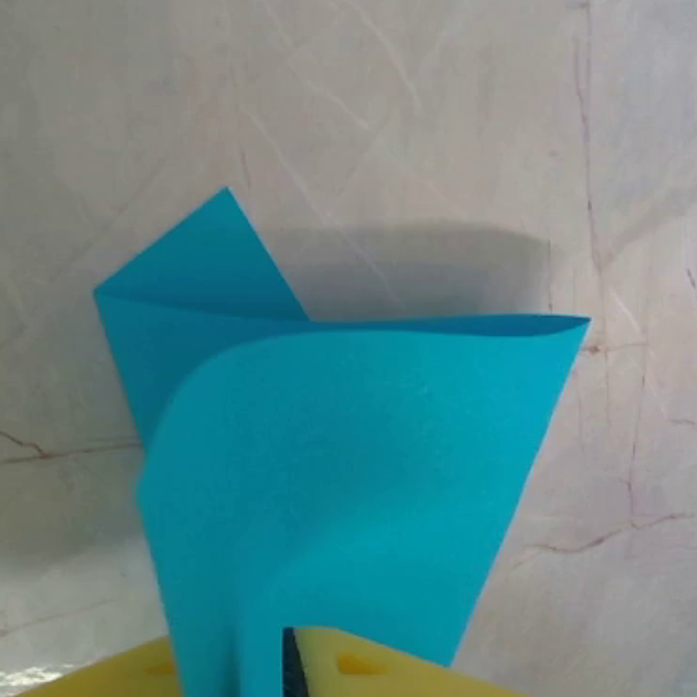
Input: In the image from the wrist camera, what shift lines the gripper up on the blue paper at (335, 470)?
Output: Right by 12 mm and up by 10 mm
Input: If the gripper moves 60 mm in the direction it points, is it still short of the blue paper, or not?
A) Yes B) No
Output: B
